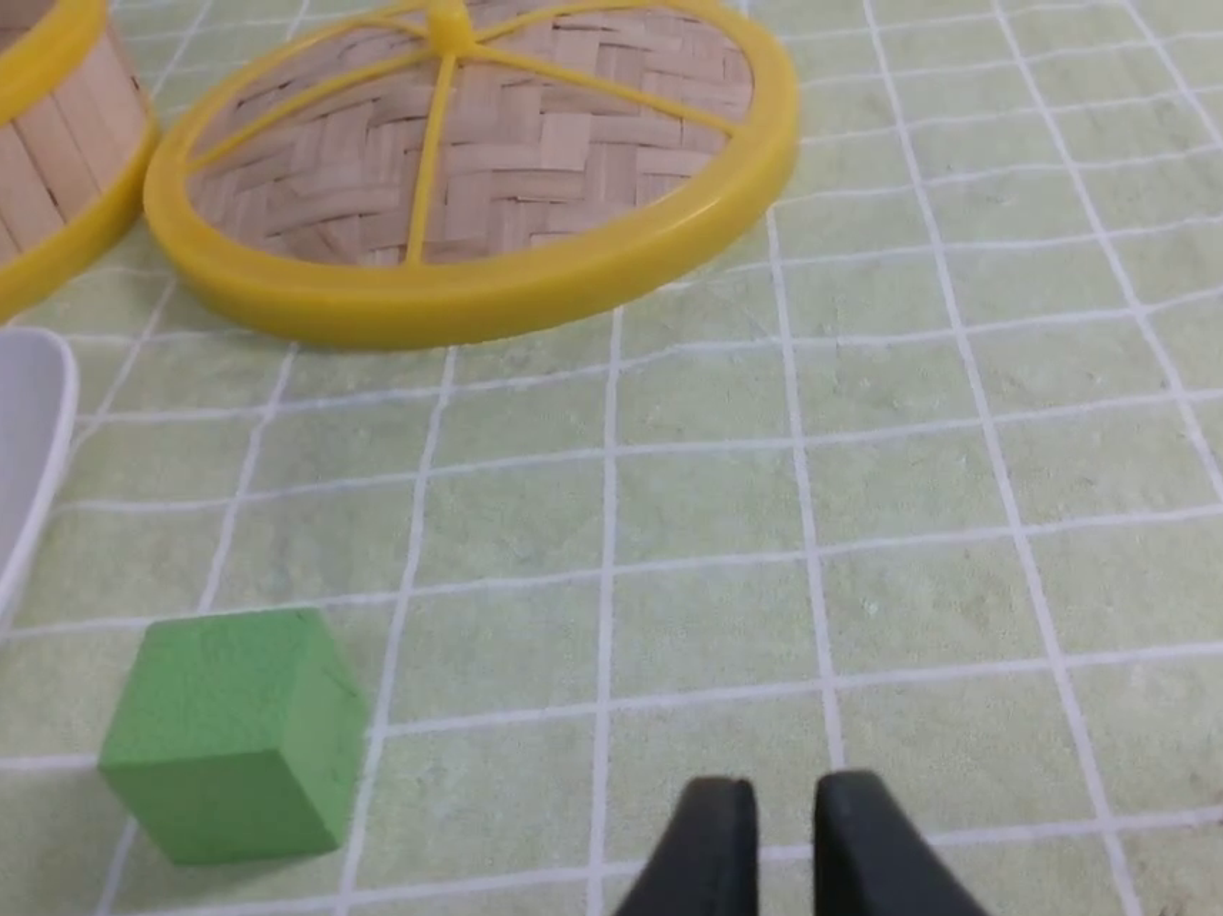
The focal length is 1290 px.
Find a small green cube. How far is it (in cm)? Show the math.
Pixel: (233, 744)
Endpoints: (102, 750), (366, 725)
Span in pixels = √((366 - 102)² + (750 - 725)²) = 265 px
Actual span ≈ 5.2 cm
Distance from the camera = focal length × actual span / span in pixels = 1290 × 5.2 / 265 = 25.3 cm
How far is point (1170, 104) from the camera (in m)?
0.435
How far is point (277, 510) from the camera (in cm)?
33.5
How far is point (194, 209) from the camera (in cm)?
41.7
